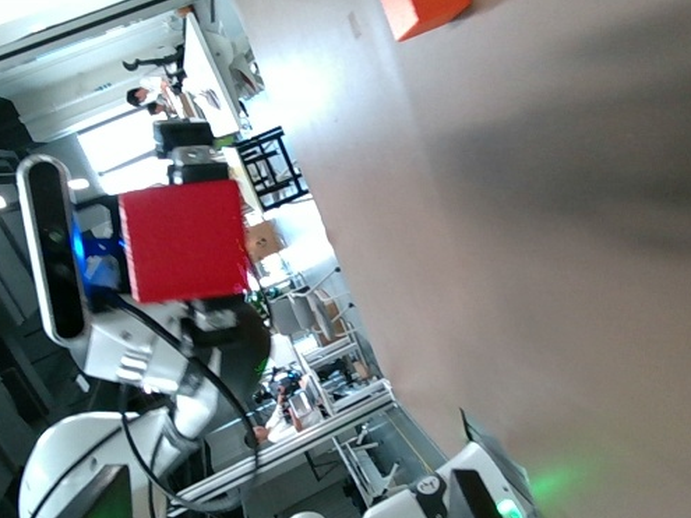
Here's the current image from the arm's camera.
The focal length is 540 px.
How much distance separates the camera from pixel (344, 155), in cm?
91.6 cm
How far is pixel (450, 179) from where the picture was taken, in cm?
58.3 cm
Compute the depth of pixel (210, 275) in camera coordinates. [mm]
306 mm
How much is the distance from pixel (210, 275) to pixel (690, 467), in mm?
385 mm
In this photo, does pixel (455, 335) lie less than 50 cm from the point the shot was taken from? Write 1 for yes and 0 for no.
0
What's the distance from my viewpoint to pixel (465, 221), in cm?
59.3 cm
